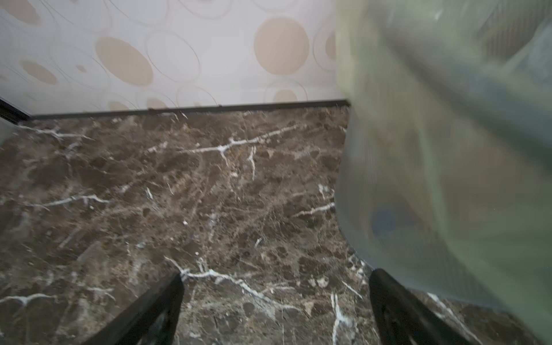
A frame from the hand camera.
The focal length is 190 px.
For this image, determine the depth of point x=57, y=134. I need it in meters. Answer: 0.484 m
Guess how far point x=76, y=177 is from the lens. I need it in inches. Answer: 16.4 in
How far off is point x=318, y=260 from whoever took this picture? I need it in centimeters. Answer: 28.8 cm
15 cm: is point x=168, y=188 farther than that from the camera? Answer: yes
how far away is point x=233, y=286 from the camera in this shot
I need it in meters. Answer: 0.288 m
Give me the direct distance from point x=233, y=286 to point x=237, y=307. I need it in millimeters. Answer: 26 mm
